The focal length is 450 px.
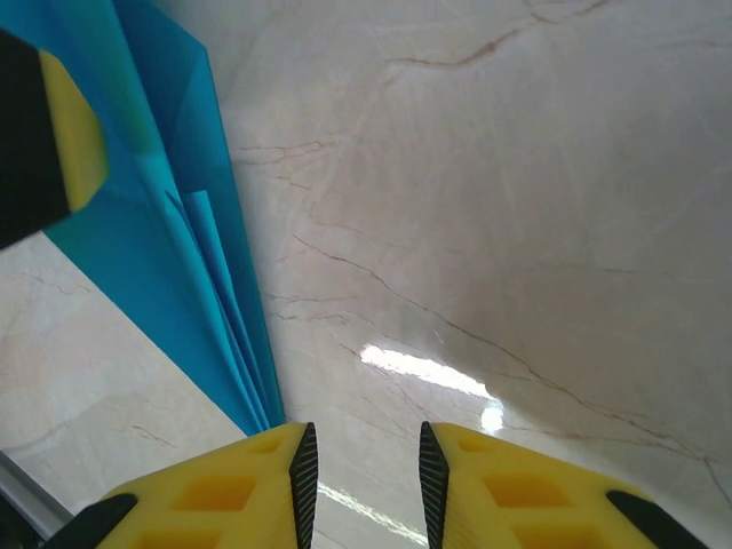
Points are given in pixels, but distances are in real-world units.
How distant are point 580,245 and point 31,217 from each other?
0.116 metres

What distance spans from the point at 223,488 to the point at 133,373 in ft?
0.496

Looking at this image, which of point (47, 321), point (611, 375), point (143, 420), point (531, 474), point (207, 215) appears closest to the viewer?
point (531, 474)

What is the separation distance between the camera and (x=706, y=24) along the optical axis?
72 mm

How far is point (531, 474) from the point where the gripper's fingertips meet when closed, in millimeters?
35

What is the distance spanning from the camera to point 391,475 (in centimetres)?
12.7

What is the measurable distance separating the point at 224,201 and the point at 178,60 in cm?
4.7

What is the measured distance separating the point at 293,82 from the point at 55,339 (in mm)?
208

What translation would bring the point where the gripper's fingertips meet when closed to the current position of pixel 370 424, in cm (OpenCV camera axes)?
(0.1, 0.7, 3.5)

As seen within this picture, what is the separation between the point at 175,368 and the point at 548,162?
0.508 feet

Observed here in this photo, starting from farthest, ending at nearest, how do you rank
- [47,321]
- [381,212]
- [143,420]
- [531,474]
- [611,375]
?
[47,321] > [143,420] > [381,212] > [611,375] > [531,474]

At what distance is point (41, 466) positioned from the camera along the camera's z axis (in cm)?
29.1

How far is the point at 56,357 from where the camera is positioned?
24.4 cm

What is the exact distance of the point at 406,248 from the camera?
110 millimetres

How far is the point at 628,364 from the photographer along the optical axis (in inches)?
3.44

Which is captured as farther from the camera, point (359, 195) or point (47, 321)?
point (47, 321)

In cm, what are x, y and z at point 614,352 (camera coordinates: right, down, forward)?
(5.0, 1.5, 8.8)

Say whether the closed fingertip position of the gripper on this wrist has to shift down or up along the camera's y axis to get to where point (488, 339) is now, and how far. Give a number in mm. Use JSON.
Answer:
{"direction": "up", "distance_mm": 21}

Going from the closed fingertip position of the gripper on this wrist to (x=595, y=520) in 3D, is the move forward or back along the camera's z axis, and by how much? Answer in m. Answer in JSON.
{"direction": "back", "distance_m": 0.037}

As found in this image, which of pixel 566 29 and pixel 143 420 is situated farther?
pixel 143 420

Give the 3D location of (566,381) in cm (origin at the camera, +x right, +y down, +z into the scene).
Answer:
(4.4, 2.2, 9.5)

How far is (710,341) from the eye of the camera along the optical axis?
79 mm

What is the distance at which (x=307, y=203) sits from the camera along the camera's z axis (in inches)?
4.91

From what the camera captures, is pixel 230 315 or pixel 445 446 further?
pixel 230 315

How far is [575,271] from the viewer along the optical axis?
0.294 feet

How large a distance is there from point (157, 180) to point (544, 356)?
125 mm

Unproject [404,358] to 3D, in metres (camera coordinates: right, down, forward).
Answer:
(0.011, 0.021, 0.117)
